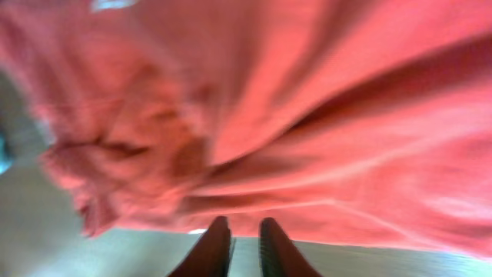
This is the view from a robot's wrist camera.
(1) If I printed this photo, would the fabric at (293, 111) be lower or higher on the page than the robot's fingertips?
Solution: The fabric at (293, 111) is higher in the photo.
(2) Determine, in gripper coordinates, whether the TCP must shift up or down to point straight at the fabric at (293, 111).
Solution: The gripper should go up.
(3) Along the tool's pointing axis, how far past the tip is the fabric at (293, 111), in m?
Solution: 0.074 m.
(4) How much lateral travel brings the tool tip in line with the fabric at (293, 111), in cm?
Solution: Around 3.0 cm right.
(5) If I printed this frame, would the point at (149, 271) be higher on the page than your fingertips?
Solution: No.
